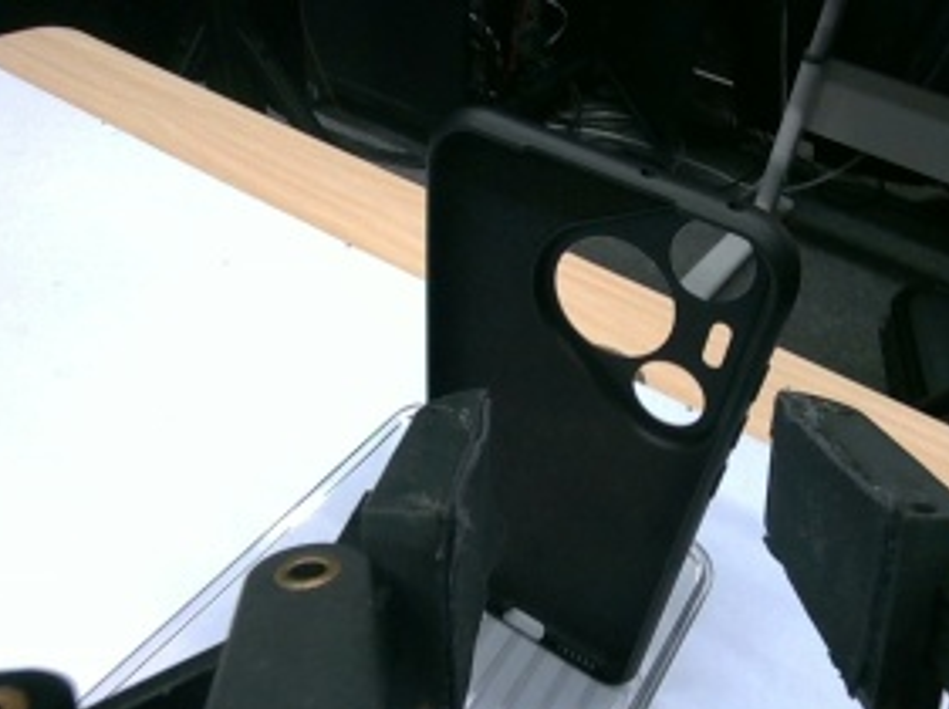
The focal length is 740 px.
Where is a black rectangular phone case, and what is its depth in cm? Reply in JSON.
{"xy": [609, 464], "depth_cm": 17.9}
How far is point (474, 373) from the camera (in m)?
0.180
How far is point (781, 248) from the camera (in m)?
0.128
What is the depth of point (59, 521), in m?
0.257
